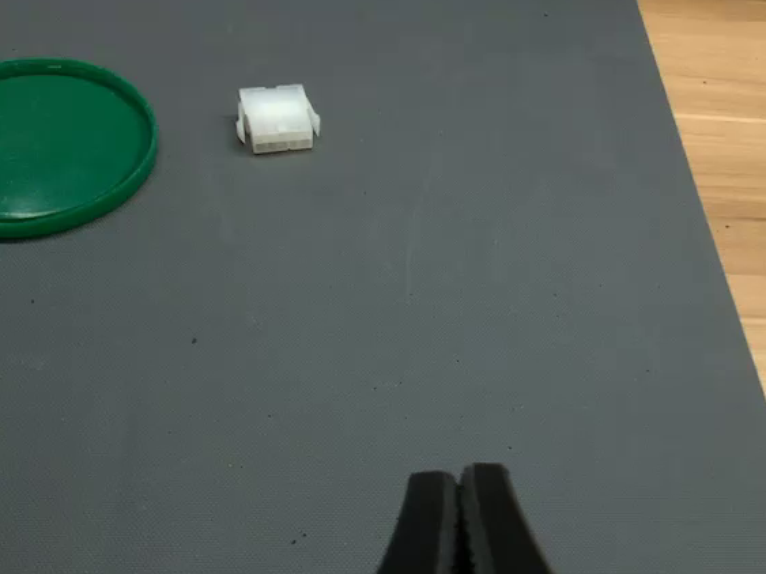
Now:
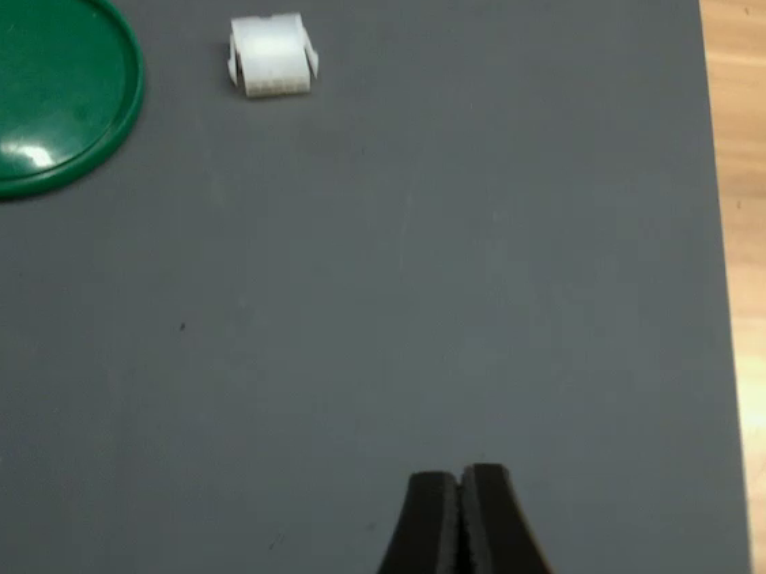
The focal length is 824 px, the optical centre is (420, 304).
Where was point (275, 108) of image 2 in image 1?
[279, 162]
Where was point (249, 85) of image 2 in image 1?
[256, 140]
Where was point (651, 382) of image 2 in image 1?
[671, 376]
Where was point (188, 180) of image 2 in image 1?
[197, 219]
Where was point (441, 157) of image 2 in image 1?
[438, 195]
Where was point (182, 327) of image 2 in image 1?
[191, 341]
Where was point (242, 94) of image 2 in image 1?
[250, 151]
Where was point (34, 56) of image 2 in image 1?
[54, 126]
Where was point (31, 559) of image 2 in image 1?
[24, 569]
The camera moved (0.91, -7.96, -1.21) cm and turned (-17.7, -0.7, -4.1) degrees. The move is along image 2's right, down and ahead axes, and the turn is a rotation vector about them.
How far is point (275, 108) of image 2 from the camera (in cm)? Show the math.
In image 1: (279, 162)
Lens distortion: small
With the camera's turn undone = (279, 162) rotated by (17.7, 0.7, 4.1) degrees = (296, -135)
Parallax in y = -135 − 108 = -243 px
Pixels from centre = -135 − 304 = -439 px
Depth = (focal length × move down − pixels from centre × move ahead) ÷ parallax = (824 × (-7.96) − (-439) × (-1.21)) ÷ (-243) = (-6559.04 − 531.19) ÷ (-243) = -7090.23 ÷ (-243) = 29.2 cm
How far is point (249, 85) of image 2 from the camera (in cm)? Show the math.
In image 1: (256, 140)
Lens distortion: small
With the camera's turn undone = (256, 140) rotated by (17.7, 0.7, 4.1) degrees = (270, -164)
Parallax in y = -164 − 85 = -249 px
Pixels from centre = -164 − 304 = -468 px
Depth = (focal length × move down − pixels from centre × move ahead) ÷ parallax = (824 × (-7.96) − (-468) × (-1.21)) ÷ (-249) = (-6559.04 − 566.28) ÷ (-249) = -7125.32 ÷ (-249) = 28.6 cm
